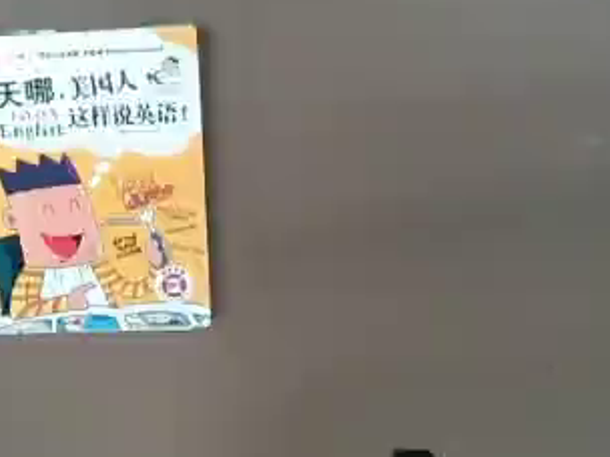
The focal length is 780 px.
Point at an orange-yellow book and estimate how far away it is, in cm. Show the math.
Position in the image: (91, 177)
Edge pixels: (80, 33), (93, 331)
Apparent size = sqrt((93 - 80)^2 + (331 - 33)^2) = 298 px
True size ≈ 23.4 cm
Distance from the camera = focal length * true size / apparent size = 780 * 23.4 / 298 = 61.2 cm
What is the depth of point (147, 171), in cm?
59.8
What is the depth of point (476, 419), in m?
0.669
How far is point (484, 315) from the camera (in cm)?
64.9
